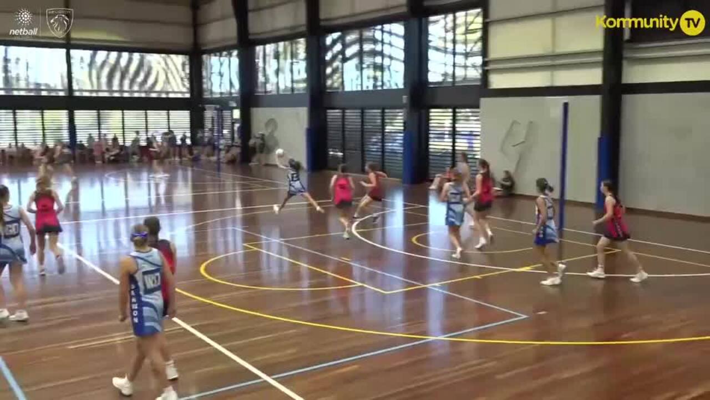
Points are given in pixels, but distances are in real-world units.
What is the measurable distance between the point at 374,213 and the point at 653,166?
7.51 meters

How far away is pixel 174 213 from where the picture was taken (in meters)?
18.0

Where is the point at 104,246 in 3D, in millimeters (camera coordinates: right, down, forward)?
(-4905, 918, 13711)

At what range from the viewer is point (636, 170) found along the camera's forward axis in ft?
62.2

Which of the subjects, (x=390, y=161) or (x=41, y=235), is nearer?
(x=41, y=235)

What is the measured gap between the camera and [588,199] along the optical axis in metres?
20.0

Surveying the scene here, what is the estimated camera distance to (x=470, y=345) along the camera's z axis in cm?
786

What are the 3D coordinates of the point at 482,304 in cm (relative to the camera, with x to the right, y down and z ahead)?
(174, 142, 951)

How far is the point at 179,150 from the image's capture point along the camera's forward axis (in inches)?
1487

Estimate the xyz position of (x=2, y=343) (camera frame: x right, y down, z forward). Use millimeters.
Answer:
(-4027, 1632, 7996)

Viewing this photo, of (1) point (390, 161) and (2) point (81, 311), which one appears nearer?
(2) point (81, 311)

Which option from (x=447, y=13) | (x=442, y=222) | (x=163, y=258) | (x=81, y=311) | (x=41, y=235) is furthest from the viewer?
(x=447, y=13)

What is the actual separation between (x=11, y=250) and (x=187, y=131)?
32860 mm

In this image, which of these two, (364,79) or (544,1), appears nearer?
(544,1)

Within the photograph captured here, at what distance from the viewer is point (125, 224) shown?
1628cm

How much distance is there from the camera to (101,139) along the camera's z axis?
3722cm

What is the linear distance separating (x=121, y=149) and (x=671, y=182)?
27796 millimetres

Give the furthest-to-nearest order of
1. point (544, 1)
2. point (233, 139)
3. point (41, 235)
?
point (233, 139), point (544, 1), point (41, 235)

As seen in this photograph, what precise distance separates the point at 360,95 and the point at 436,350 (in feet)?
72.4

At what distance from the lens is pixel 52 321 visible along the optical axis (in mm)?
8820

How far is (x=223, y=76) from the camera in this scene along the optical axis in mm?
37812

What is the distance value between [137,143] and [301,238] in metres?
25.2

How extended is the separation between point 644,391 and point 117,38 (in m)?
35.6
